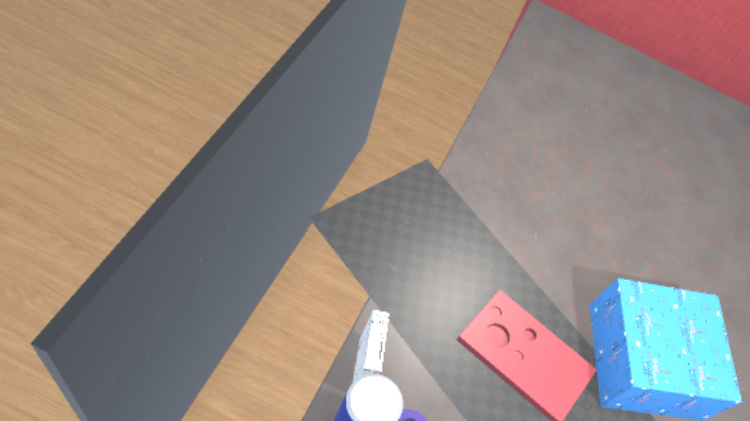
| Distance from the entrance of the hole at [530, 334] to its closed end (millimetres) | 9 millimeters |
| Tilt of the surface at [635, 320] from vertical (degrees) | 90° |
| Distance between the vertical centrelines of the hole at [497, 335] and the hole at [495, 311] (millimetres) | 37 millimeters |
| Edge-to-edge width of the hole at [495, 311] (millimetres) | 19 millimeters |
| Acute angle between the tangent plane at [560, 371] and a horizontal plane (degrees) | 0° |
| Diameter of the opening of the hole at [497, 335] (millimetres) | 38 millimeters |
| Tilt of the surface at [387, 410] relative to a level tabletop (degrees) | 0° |
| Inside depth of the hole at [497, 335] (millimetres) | 10 millimeters |
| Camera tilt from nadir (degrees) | 36° |
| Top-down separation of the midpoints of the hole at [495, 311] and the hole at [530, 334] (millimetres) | 59 millimeters |
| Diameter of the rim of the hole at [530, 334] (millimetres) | 20 millimeters |
